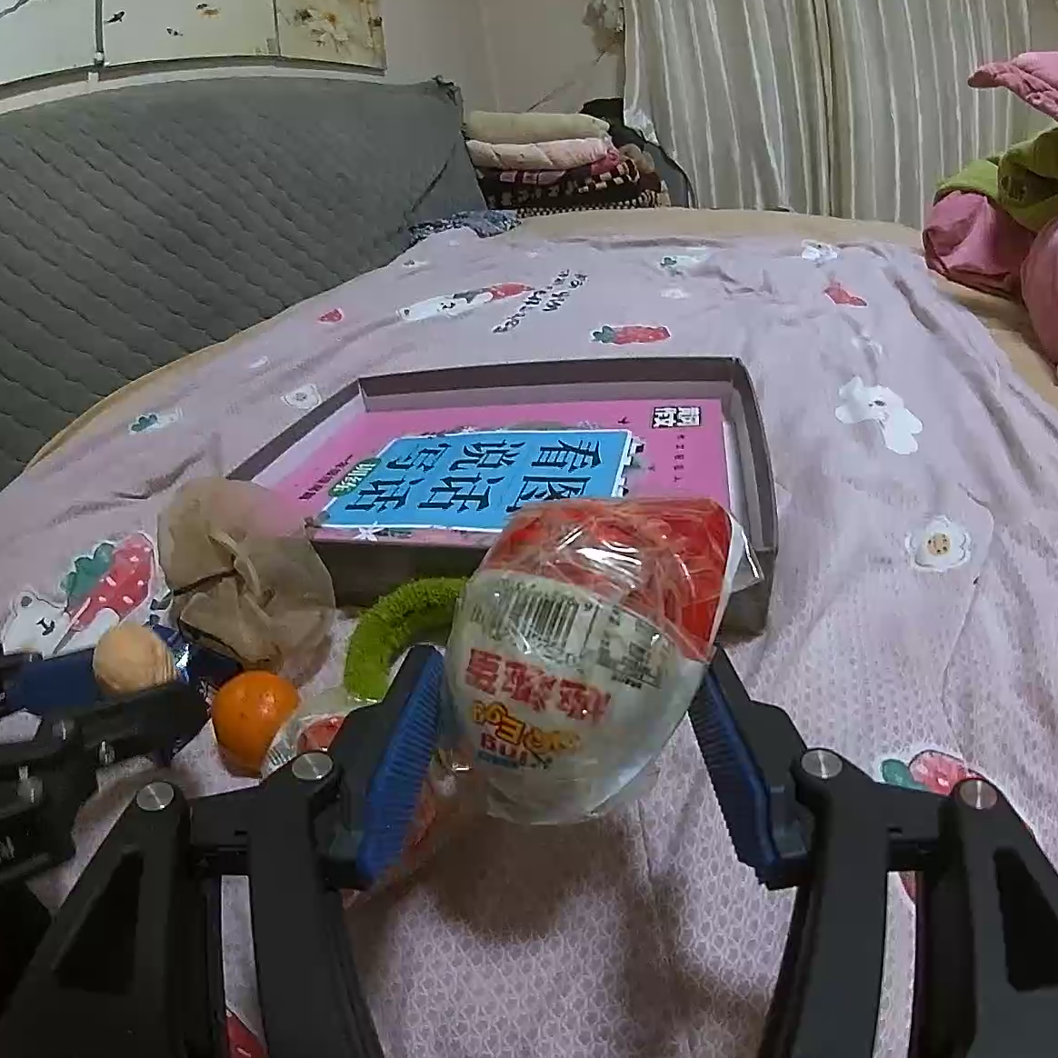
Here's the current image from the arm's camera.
the red-and-white wrapped egg toy at pixel column 589, row 657 - width: 47 millimeters
more distant: the purple strawberry bedspread at pixel column 983, row 603 or the red-and-white wrapped egg toy at pixel column 589, row 657: The purple strawberry bedspread
distance from the red-and-white wrapped egg toy at pixel column 589, row 657 to the purple strawberry bedspread at pixel column 983, row 603: 202 millimeters
